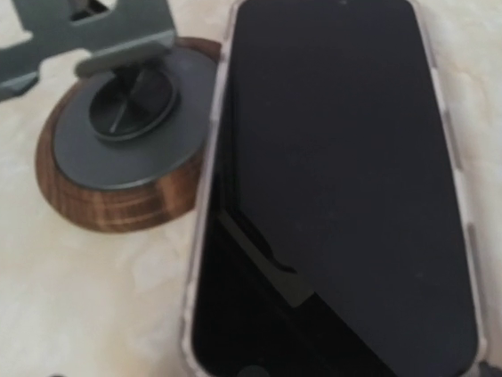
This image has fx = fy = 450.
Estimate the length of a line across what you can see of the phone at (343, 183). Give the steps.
Physical span ≈ 7.3 cm
Endpoints: (201, 183), (462, 183)
Span in pixels = 462 − 201 = 261 px
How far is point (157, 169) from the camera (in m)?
0.147
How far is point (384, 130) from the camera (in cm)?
13.4
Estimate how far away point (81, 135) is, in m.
0.164
